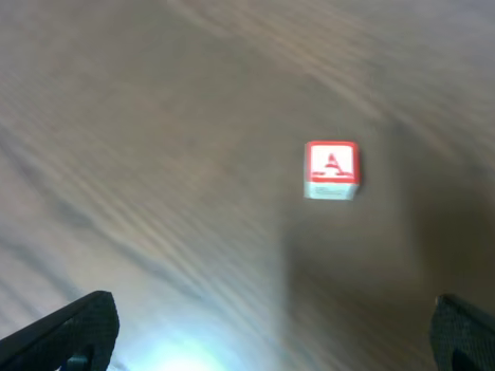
Would the gripper still be short of the cube at (333,165) after advancing 0.1 meters in the direction it points? Write 1 for yes and 0 for no. Answer: 1
How far apart sideways are the gripper tips and the cube at (333,165), and in what direction? Round it. Answer: Right 0.04 meters
